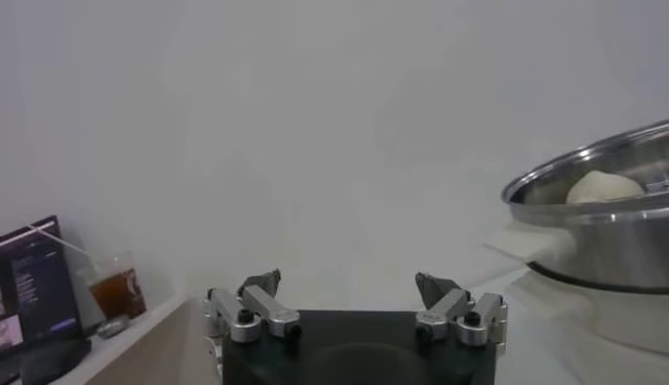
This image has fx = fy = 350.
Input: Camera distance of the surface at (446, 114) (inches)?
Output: 25.7 inches
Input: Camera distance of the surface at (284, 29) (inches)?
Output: 25.7 inches
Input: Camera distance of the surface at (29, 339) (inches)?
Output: 27.0 inches
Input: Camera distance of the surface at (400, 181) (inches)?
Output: 26.4 inches
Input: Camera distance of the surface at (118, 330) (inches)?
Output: 22.5 inches
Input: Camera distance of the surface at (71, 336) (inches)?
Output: 26.2 inches
